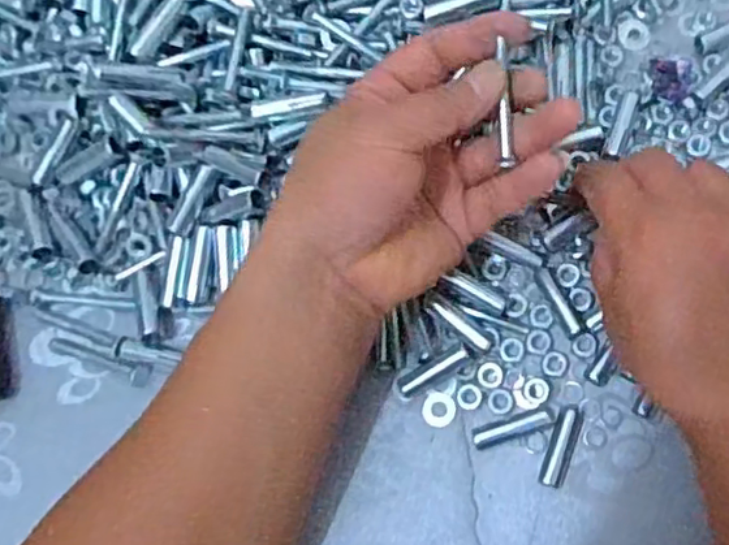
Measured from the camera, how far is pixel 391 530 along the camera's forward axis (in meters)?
0.378

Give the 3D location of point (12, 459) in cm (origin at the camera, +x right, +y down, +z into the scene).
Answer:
(-17.5, 9.8, 43.4)

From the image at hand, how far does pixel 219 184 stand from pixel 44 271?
10.6 centimetres

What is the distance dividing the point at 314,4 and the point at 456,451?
24.7 centimetres

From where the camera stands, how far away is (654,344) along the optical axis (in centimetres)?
30.3

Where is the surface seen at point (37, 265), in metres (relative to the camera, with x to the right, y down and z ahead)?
(-0.169, -0.001, 0.461)

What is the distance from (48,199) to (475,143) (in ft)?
0.776

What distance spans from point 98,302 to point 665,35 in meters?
0.342

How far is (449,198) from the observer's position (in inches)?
13.97

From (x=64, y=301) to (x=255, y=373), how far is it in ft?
0.549

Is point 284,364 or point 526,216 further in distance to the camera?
point 526,216

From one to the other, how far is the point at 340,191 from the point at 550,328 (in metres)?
0.134

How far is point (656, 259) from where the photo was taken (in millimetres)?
303

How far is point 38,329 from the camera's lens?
1.473 ft

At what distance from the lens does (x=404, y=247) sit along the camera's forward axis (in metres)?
0.330

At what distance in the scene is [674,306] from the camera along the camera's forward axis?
0.978ft

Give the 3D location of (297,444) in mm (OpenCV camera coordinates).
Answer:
(-27, 75, 338)

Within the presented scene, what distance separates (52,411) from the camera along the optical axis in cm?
43.5

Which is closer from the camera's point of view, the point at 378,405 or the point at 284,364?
the point at 284,364

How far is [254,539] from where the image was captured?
33.7 cm

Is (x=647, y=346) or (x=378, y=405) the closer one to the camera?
(x=647, y=346)
